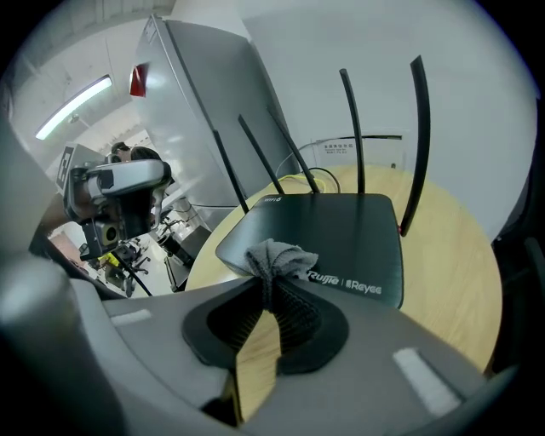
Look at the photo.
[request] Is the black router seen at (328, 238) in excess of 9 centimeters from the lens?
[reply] Yes.
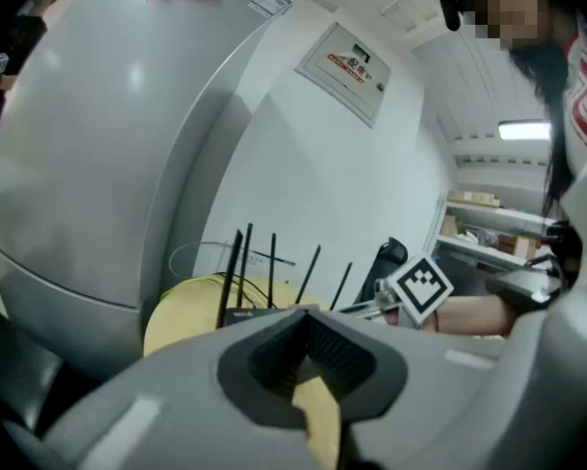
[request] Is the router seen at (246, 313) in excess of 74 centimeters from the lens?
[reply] No.
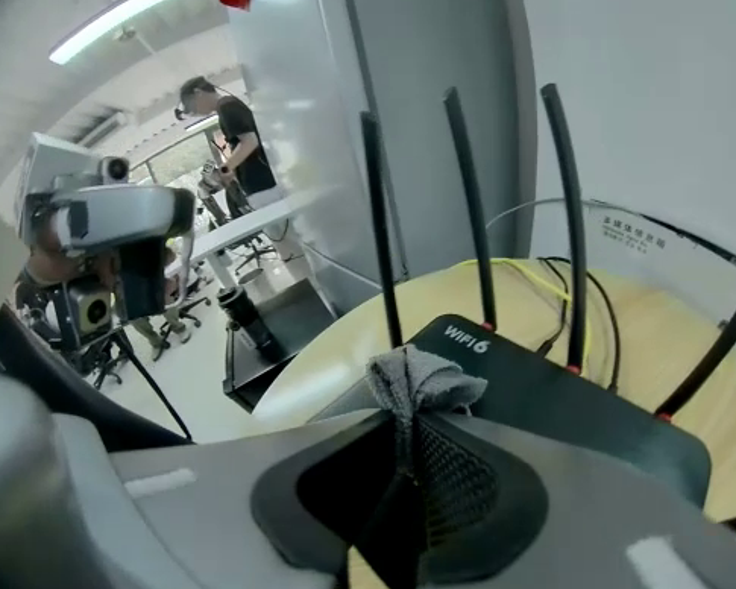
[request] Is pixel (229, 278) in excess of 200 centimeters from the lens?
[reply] No.
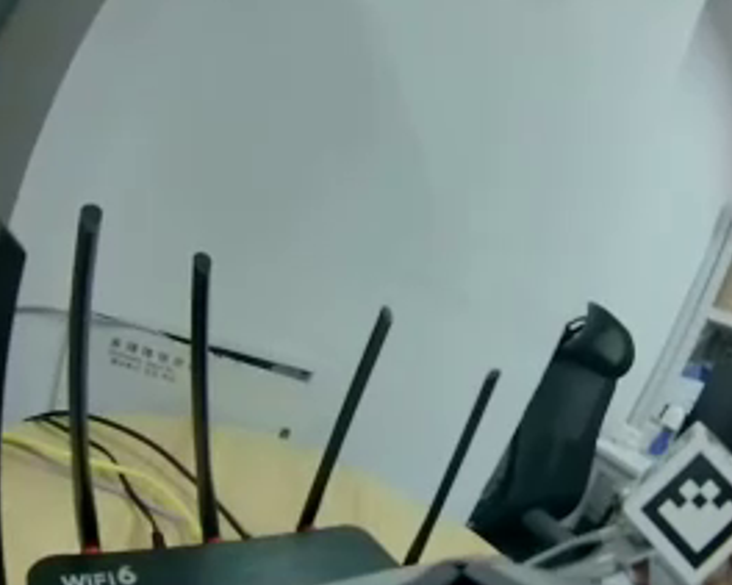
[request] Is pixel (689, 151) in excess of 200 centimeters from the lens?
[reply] No.
